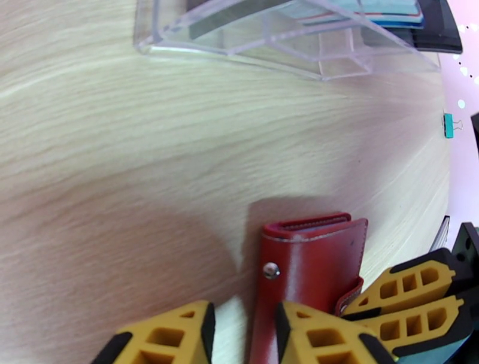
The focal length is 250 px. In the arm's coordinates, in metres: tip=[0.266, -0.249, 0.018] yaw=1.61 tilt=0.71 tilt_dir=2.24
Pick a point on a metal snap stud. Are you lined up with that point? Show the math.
Metal snap stud: pixel (270, 271)
Going straight down, the gripper lands at: (230, 298)
Error right in the image ≈ 0.013 m
Error up in the image ≈ 0.014 m
Image right, in the arm's axes = (cos(yaw), sin(yaw)) = (cos(1.61), sin(1.61)) = (-0.039, 0.999)
Image up, in the arm's axes = (-sin(yaw), cos(yaw)) = (-0.999, -0.039)
Move = error right × image right + error up × image up = 0.013 × (-0.039, 0.999) + 0.014 × (-0.999, -0.039) = (-0.014, 0.012) m
Goal = tip + move = (0.266, -0.249) + (-0.014, 0.012) = (0.252, -0.237) m
Distance to move = √((-0.014)² + 0.012²) = 0.018 m
Lined up (within 0.02 m)? 0.018 < 0.02, so yes
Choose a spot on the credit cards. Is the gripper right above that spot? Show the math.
Credit cards: pixel (383, 8)
Going straight down, the gripper lands at: (230, 298)
Error right in the image ≈ 0.024 m
Error up in the image ≈ 0.111 m
Image right, in the arm's axes = (cos(yaw), sin(yaw)) = (cos(1.61), sin(1.61)) = (-0.039, 0.999)
Image up, in the arm's axes = (-sin(yaw), cos(yaw)) = (-0.999, -0.039)
Move = error right × image right + error up × image up = 0.024 × (-0.039, 0.999) + 0.111 × (-0.999, -0.039) = (-0.112, 0.020) m
Goal = tip + move = (0.266, -0.249) + (-0.112, 0.020) = (0.154, -0.229) m
Distance to move = √((-0.112)² + 0.020²) = 0.114 m
Lined up (within 0.02 m)? 0.114 ≥ 0.02, so no
